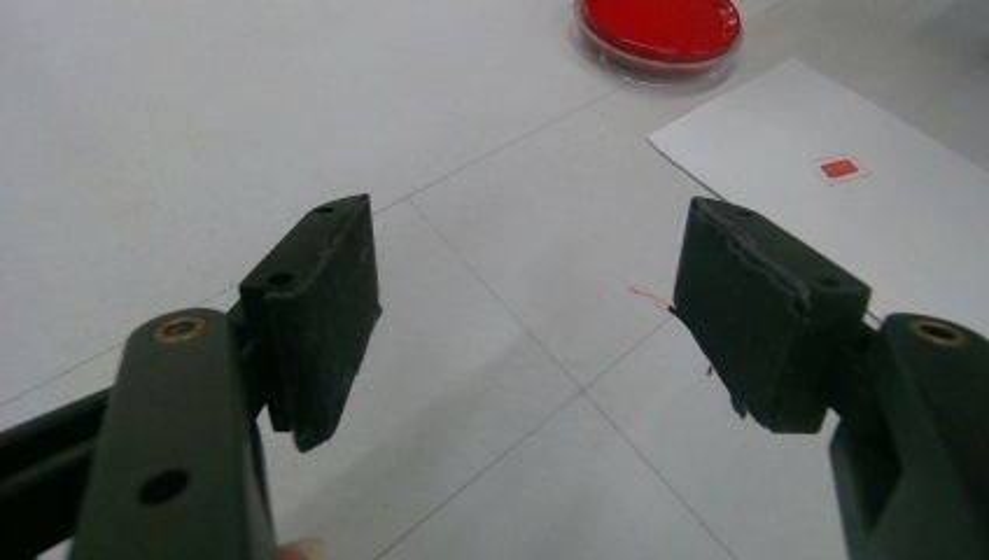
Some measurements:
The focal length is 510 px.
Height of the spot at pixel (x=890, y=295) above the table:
0.0 cm
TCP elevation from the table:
5.1 cm
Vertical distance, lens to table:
13.8 cm
